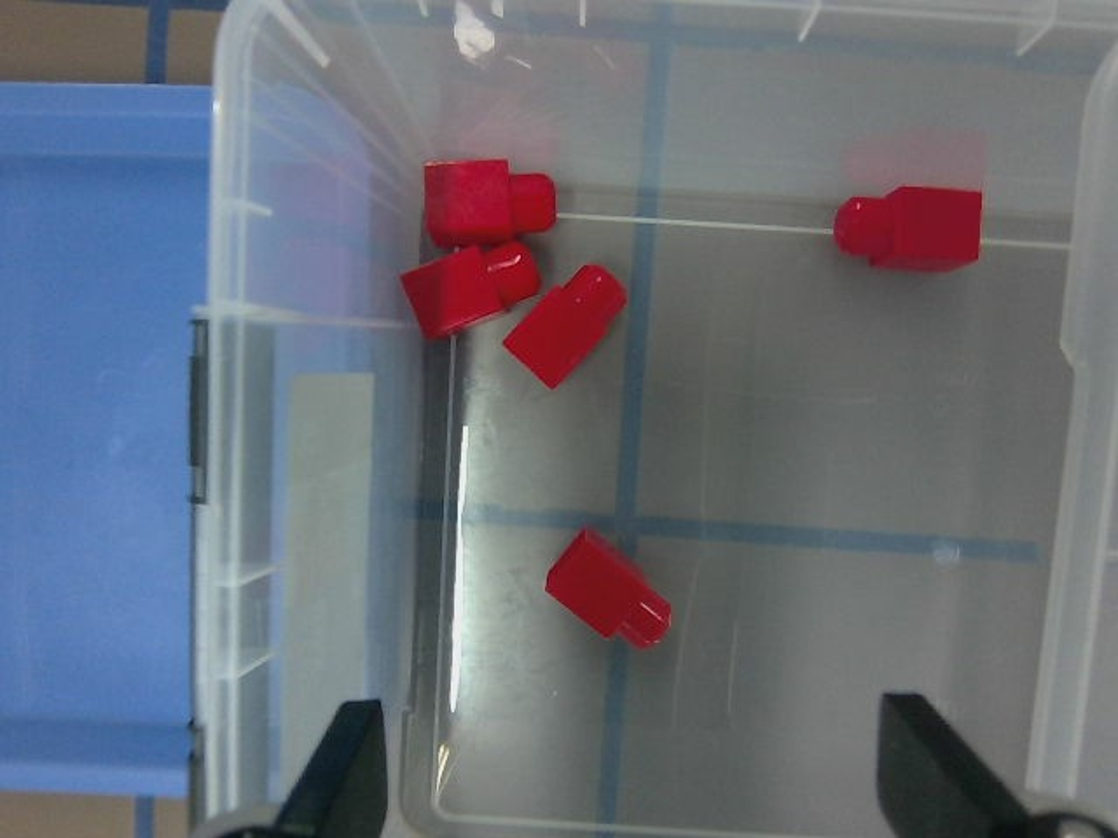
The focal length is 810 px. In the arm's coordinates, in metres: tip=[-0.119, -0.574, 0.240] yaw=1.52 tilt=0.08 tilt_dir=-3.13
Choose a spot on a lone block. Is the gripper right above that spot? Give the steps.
Lone block: at (608, 587)
Going straight down, the gripper lands at: (595, 523)
Gap right in the image ≈ 0.005 m
Gap up in the image ≈ -0.024 m
Image right, in the arm's axes = (cos(yaw), sin(yaw)) = (cos(1.52), sin(1.52)) = (0.051, 0.999)
Image up, in the arm's axes = (-sin(yaw), cos(yaw)) = (-0.999, 0.051)
Move = gap right × image right + gap up × image up = 0.005 × (0.051, 0.999) + (-0.024) × (-0.999, 0.051) = (0.024, 0.004) m
Target = tip + move = (-0.119, -0.574) + (0.024, 0.004) = (-0.095, -0.570) m
Length of the move = √(0.024² + 0.004²) = 0.024 m
Lined up (within 0.02 m)? 0.024 ≥ 0.02, so no
